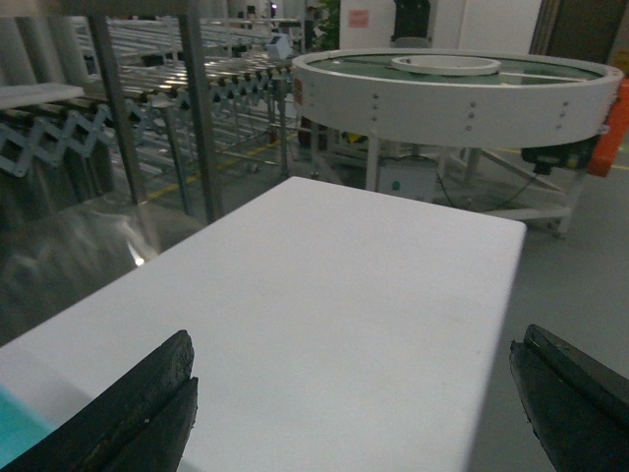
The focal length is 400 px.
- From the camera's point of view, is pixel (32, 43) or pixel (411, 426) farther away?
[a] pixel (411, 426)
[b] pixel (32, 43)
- [b]
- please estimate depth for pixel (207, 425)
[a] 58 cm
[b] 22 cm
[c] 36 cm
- [c]
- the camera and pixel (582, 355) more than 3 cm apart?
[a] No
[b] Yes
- [b]
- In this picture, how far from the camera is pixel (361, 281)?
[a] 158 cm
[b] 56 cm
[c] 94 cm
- [b]
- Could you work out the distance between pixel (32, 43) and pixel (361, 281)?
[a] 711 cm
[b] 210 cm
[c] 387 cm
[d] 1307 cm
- [b]
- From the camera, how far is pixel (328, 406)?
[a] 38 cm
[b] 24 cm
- [a]
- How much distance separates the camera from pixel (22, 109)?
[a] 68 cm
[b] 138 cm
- [b]
